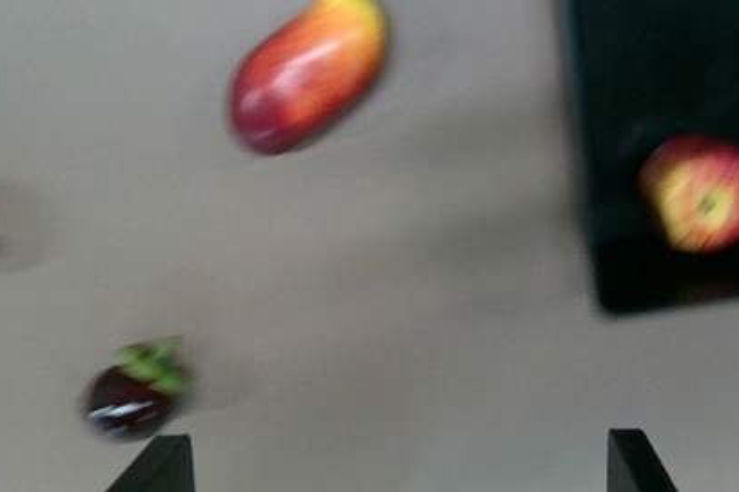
[request] Taking leftward in the camera view as positive, is the sideways position of the dark mangosteen located at [133, 393] minus that of the gripper positive or negative?
[reply] Positive
[request] Suppose you trimmed away the right half of the picture. Would most of the dark mangosteen located at [133, 393] remain?
[reply] Yes
